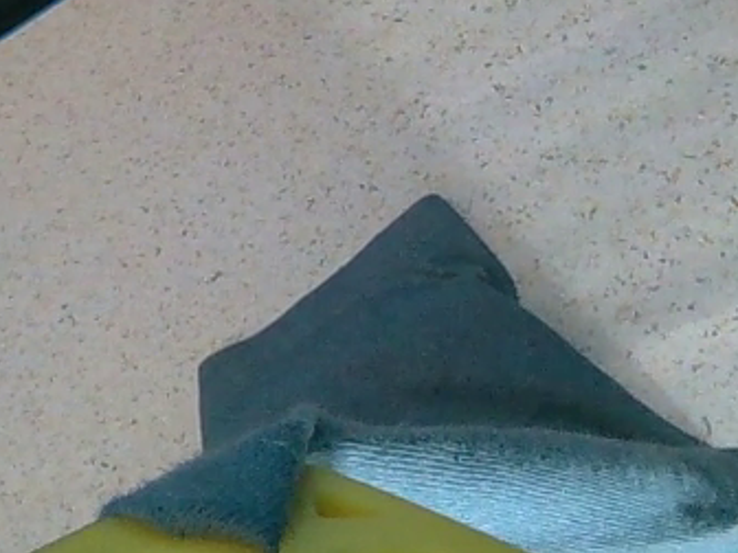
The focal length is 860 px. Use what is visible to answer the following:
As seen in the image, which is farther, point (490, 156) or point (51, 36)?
point (51, 36)

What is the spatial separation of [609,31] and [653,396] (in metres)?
0.184

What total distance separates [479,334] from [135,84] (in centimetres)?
30.0

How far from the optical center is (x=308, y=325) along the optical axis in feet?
1.476

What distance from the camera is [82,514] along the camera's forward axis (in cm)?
46.4

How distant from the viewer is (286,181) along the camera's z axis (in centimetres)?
48.7

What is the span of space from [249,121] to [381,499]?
0.449 meters

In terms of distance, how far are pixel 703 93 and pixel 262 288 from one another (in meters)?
0.239

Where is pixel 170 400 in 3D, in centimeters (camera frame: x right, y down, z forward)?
(-10.8, 6.7, 46.8)

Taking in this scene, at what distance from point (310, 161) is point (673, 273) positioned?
19.8 centimetres

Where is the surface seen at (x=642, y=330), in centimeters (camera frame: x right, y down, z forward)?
(11.7, 2.2, 39.2)

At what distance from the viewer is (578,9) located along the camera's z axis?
0.453 meters

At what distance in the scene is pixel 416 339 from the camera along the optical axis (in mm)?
417

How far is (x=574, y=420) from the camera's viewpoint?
0.373 m

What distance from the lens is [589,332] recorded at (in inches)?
15.74

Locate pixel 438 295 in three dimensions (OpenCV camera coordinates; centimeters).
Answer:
(3.2, 0.8, 42.4)

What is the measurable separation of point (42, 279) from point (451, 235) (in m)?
0.267

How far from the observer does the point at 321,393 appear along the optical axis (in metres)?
0.426

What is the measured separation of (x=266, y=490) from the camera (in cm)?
8.3

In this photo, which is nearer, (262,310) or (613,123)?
(613,123)

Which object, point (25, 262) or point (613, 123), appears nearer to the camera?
point (613, 123)

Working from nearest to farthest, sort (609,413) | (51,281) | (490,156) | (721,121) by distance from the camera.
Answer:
1. (609,413)
2. (721,121)
3. (490,156)
4. (51,281)

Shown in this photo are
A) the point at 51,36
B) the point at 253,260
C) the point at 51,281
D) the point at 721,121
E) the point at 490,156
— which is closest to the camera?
the point at 721,121
